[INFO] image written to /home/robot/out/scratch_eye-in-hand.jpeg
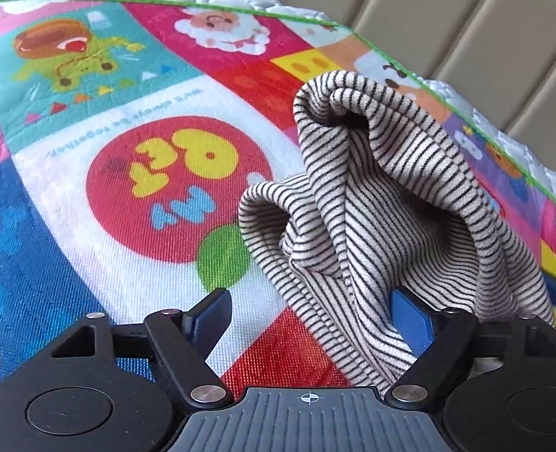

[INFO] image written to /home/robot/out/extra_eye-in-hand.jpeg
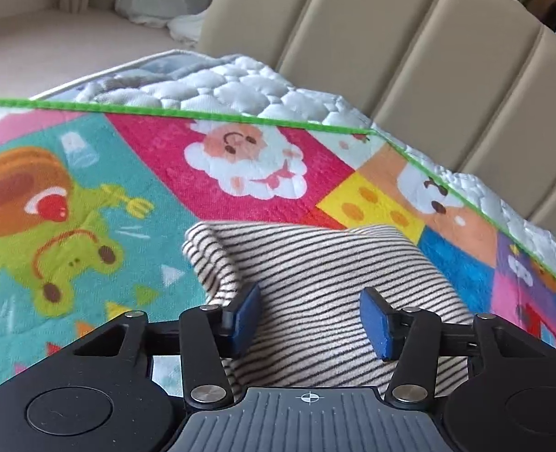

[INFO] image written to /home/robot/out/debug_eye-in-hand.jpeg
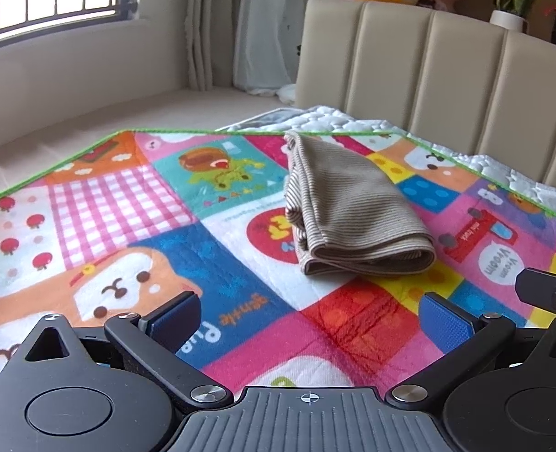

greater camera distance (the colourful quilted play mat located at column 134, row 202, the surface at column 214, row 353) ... The colourful quilted play mat located at column 134, row 202
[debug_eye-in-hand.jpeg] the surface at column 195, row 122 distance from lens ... 112.6 centimetres
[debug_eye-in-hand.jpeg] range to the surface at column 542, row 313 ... 31.3 centimetres
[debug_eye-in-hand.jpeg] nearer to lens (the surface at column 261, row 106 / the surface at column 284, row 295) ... The surface at column 284, row 295
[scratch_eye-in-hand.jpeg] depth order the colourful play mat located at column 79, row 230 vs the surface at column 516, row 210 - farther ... The surface at column 516, row 210
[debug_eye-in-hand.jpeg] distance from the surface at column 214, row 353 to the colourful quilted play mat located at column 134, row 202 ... 27.6 centimetres
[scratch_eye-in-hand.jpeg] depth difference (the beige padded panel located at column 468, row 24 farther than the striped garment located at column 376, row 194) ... 32.9 centimetres
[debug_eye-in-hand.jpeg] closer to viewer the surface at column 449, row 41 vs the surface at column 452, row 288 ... The surface at column 452, row 288
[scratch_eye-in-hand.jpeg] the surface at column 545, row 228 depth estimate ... 35.3 centimetres
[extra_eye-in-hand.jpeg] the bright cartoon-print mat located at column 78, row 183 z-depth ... 21.4 centimetres
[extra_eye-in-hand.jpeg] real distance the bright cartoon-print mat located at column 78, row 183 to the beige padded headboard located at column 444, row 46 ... 52.9 centimetres
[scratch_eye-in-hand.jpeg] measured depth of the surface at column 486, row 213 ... 11.0 centimetres
